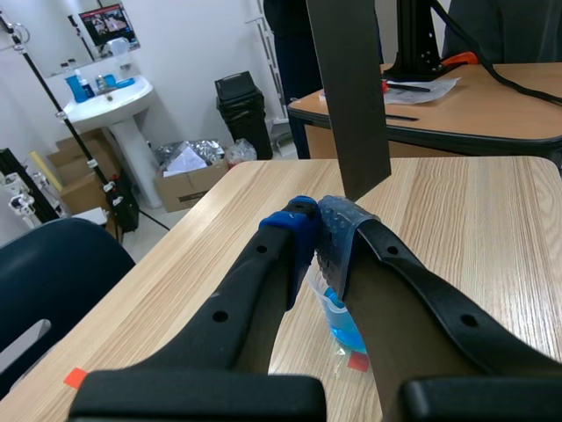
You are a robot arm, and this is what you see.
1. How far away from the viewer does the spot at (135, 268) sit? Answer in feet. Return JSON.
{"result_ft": 1.8}
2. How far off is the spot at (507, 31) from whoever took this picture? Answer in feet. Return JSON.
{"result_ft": 4.4}
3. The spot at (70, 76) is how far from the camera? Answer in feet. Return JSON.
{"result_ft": 7.1}
